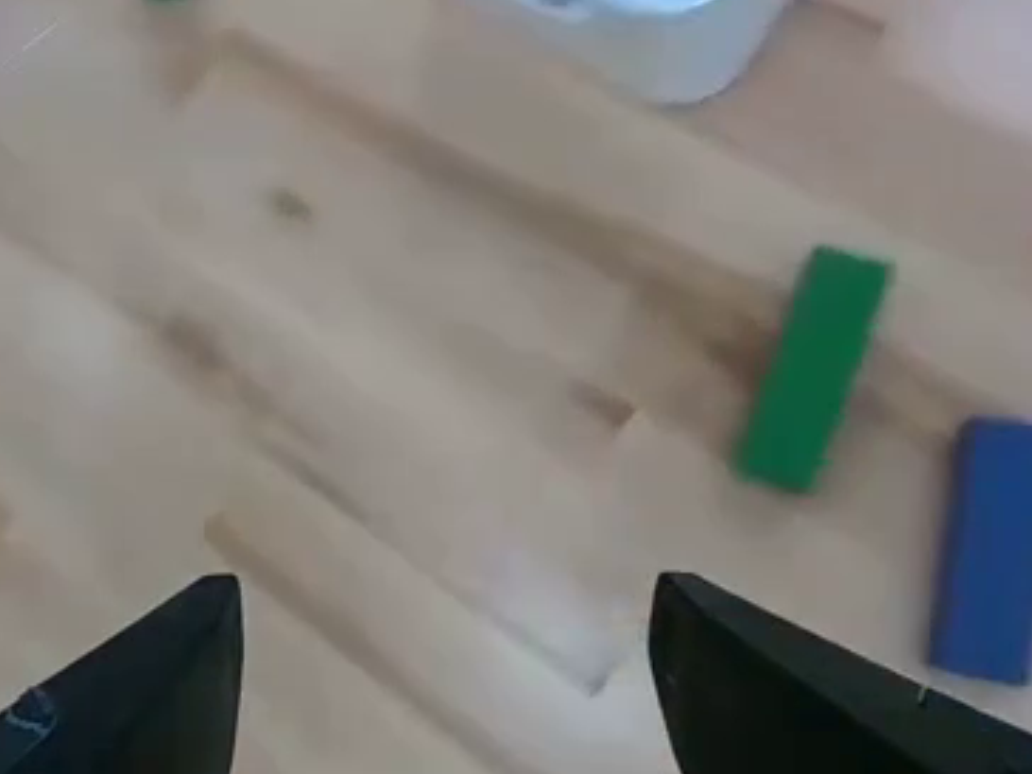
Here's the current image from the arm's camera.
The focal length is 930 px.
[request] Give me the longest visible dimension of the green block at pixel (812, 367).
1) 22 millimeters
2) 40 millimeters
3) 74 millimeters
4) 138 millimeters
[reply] 3
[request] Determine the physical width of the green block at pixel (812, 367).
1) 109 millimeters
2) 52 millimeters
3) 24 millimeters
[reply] 3
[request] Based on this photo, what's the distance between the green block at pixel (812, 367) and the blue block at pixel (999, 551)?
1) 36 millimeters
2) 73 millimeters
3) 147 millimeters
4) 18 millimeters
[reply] 2
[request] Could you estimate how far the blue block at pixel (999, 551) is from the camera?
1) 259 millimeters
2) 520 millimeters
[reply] 1
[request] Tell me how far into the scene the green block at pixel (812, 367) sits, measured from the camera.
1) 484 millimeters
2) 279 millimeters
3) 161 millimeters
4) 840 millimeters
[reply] 2
